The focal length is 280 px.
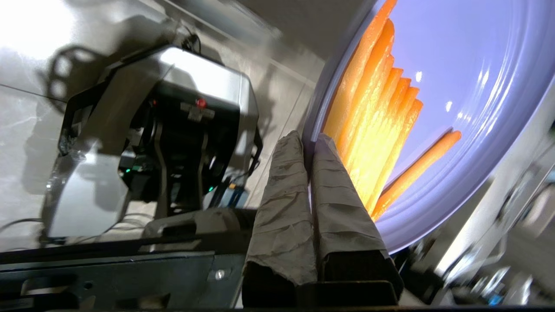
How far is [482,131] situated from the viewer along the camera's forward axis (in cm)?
21.0

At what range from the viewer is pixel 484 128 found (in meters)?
0.210

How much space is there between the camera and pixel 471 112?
206 millimetres

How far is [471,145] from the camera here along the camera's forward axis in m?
0.215

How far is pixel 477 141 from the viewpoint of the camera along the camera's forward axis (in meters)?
0.213

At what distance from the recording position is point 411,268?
0.625m

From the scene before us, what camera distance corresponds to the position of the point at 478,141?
0.700 ft

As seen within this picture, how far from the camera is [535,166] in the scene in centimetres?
79.8

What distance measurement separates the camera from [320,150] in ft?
0.392
